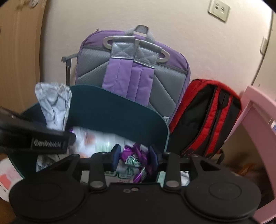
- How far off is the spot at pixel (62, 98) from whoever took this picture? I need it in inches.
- Looks like 6.6in.
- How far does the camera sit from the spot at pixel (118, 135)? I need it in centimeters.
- 30.8cm, roughly.
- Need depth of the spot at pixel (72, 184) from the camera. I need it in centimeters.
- I'd estimate 5.2cm.
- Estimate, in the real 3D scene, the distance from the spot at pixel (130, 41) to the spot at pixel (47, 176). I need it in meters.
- The distance is about 0.276m.
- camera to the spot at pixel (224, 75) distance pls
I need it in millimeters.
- 418mm, roughly.
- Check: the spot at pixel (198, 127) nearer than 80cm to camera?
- yes
